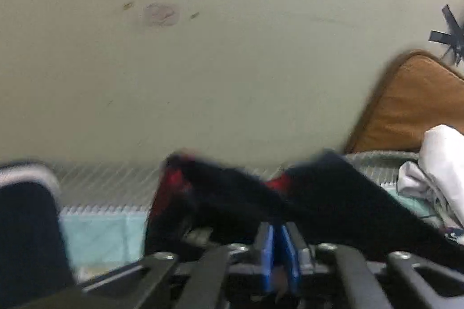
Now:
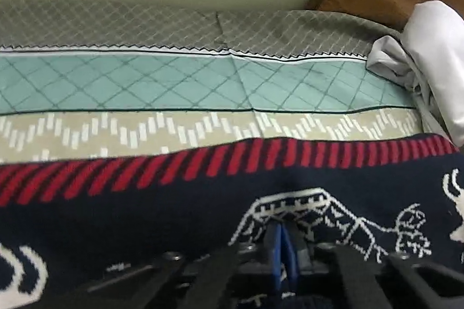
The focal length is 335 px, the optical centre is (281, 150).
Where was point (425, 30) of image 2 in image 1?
[435, 153]
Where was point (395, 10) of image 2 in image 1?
[411, 138]
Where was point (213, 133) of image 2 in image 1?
hidden
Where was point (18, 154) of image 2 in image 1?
hidden
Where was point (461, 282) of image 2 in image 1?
on the gripper
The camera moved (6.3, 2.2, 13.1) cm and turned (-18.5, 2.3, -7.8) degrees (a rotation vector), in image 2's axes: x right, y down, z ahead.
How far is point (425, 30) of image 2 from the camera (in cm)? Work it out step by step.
Same point in image 1: (435, 153)
Lens distortion: too large to triangulate
Estimated depth ≈ 35.2 cm
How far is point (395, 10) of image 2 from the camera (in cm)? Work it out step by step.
Same point in image 1: (411, 138)
Lens distortion: too large to triangulate
Estimated depth ≈ 42.2 cm
